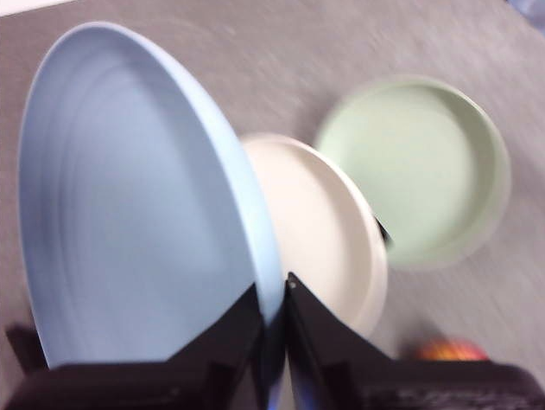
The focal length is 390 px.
Query: Which lies at the greater depth: the spot at pixel [286, 183] or the blue plate @ [132, 207]?
Result: The spot at pixel [286, 183]
Query: which of the spot at pixel [173, 51] and the spot at pixel [369, 195] does the camera see from farther away
Result: The spot at pixel [173, 51]
Query: What's the depth of the spot at pixel [402, 73] in this frame?
Result: 0.614 m
Query: Where along the depth axis is the spot at pixel [217, 26], counting from the camera?
Result: 0.585 m
Query: At what distance from the camera does the spot at pixel [121, 306] appear?
Result: 0.207 m
Query: Please verify whether the lens is less than 0.13 m from the spot at pixel [322, 224].
Result: No
